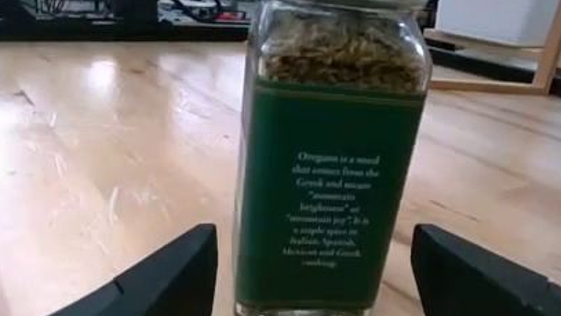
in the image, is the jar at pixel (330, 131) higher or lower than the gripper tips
higher

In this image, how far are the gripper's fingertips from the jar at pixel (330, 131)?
2.8 cm

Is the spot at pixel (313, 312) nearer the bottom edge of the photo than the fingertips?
yes

